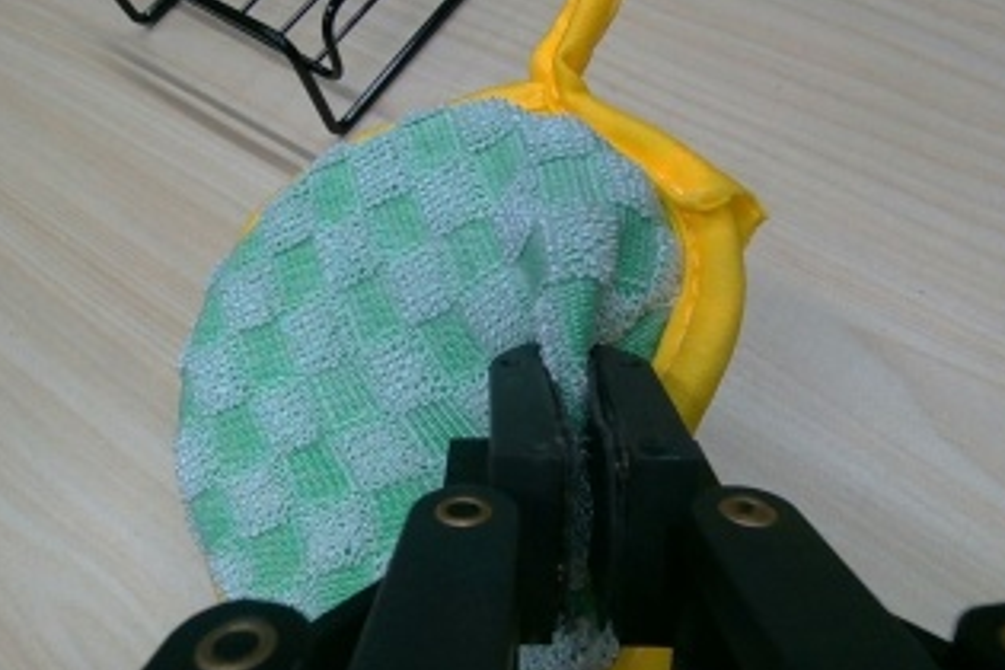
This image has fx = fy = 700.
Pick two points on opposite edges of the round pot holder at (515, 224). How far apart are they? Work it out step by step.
True size ≈ 12.1 cm
Edges: (184, 485), (703, 160)
Size in pixels = √((703 − 184)² + (485 − 160)²) = 612 px
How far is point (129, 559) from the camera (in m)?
0.204
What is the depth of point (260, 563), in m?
0.123
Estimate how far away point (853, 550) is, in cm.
18.0
